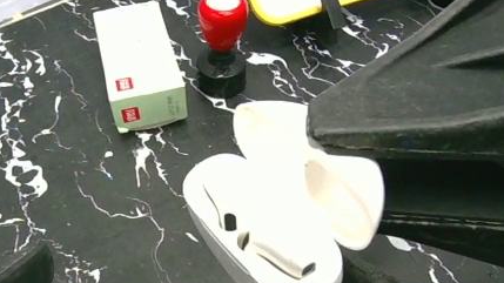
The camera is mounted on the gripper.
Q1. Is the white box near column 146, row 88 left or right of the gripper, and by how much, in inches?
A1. left 1.3 in

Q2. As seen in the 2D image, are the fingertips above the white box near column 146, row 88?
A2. no

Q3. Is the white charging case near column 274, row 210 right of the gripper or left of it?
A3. right

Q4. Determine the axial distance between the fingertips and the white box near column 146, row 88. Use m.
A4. 0.193 m

